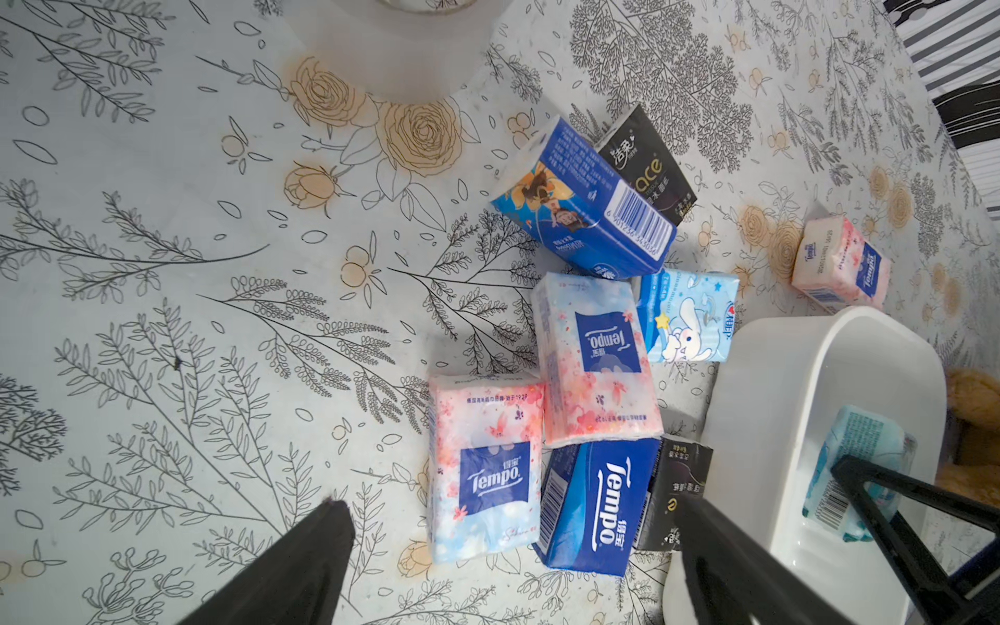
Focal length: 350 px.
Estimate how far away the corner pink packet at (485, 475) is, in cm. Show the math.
True span ≈ 7.6 cm
Endpoints: (485, 553), (487, 376)
Span in the image = √((487 − 485)² + (553 − 376)²) = 177 px
Distance = focal length × true span ÷ span in the image = 350 × 7.6 ÷ 177 = 15.0 cm
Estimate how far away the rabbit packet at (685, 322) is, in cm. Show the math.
True span ≈ 4.7 cm
Endpoints: (685, 271), (685, 360)
Span in the image = 360 − 271 = 89 px
Distance = focal length × true span ÷ span in the image = 350 × 4.7 ÷ 89 = 18.5 cm
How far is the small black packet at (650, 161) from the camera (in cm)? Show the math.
True span ≈ 6.4 cm
Endpoints: (614, 125), (693, 203)
Span in the image = √((693 − 614)² + (203 − 125)²) = 111 px
Distance = focal length × true span ÷ span in the image = 350 × 6.4 ÷ 111 = 20.2 cm
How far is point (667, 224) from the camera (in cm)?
16.2
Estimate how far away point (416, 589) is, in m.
0.178
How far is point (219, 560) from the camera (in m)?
0.146
